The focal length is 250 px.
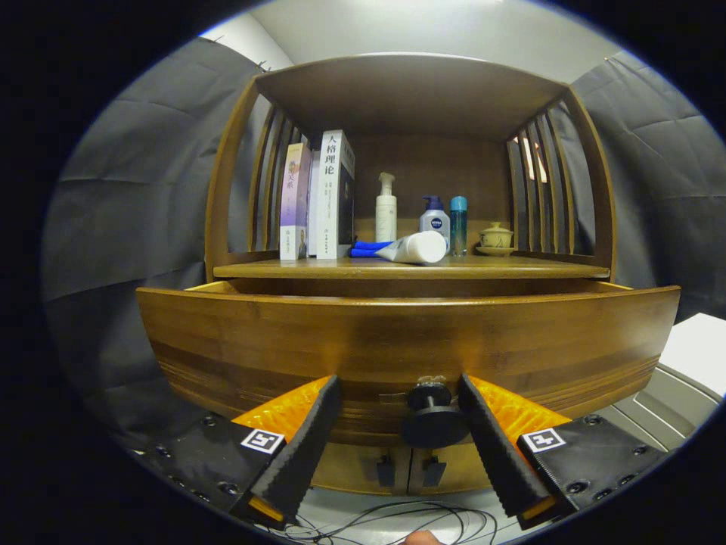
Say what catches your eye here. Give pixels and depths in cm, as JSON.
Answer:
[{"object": "lidded cup", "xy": [495, 238], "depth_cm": 46.5}, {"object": "white tube", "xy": [408, 247], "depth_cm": 27.4}, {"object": "wooden drawer", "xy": [405, 341], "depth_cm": 13.4}, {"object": "white pump bottle", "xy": [385, 209], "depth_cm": 48.4}, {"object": "dark round knob", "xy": [434, 417], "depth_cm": 10.5}, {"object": "blue-capped bottle", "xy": [434, 218], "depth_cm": 46.7}]

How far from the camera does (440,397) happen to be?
123 mm

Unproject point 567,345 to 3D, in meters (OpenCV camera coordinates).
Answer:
(0.137, 0.057, 0.118)

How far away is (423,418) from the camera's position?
0.349 ft

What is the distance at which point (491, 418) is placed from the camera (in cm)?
8.0

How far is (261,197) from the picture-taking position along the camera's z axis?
43.0 centimetres

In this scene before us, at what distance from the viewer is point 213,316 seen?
0.504 ft

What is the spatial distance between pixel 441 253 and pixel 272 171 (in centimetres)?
37.1

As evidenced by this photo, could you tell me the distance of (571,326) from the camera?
0.382 feet

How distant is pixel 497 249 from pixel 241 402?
51.9cm

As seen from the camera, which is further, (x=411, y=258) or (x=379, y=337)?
(x=411, y=258)

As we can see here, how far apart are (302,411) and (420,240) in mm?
218

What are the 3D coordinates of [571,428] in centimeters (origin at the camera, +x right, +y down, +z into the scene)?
(7.4, 6.7, 4.7)

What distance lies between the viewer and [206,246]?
28.9 centimetres

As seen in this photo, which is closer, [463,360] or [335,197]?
[463,360]

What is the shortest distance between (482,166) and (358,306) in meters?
0.616

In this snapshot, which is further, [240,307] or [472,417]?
[240,307]

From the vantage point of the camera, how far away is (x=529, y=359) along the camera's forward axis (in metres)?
0.124
